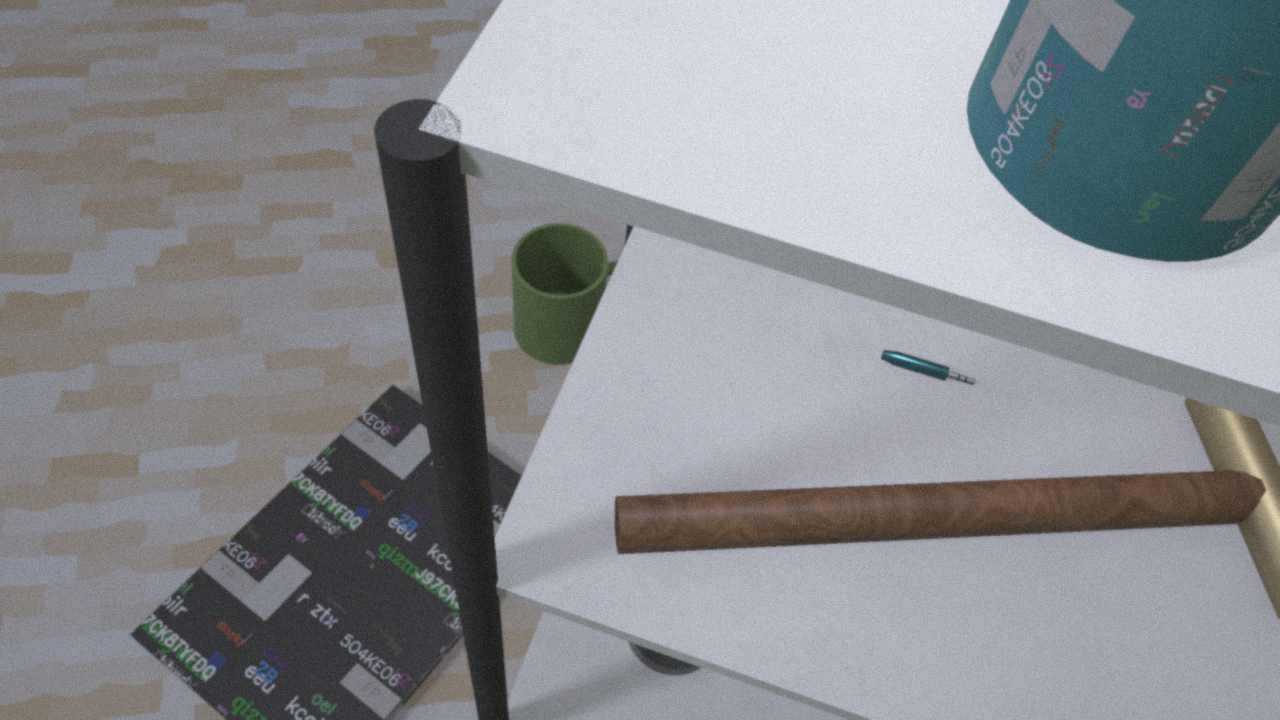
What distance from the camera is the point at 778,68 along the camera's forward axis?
243 millimetres

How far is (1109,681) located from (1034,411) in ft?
0.437

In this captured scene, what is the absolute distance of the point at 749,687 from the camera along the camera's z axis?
2.253 feet

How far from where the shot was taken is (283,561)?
27.62 inches

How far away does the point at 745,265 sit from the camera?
548 mm

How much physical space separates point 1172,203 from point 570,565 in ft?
1.005

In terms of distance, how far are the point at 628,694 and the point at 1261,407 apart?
1.745 feet

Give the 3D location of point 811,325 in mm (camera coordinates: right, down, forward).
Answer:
(88, -18, 529)

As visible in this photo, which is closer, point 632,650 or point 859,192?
point 859,192

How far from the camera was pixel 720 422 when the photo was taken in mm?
493

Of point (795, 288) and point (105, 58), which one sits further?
point (105, 58)

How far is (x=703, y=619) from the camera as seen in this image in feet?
1.439

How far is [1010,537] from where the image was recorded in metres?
0.472

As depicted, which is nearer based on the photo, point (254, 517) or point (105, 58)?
point (254, 517)

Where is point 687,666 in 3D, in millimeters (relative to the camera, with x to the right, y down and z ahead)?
(31, 200, 672)

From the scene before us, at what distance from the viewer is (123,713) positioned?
65.3 cm

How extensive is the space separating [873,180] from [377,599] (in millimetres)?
557
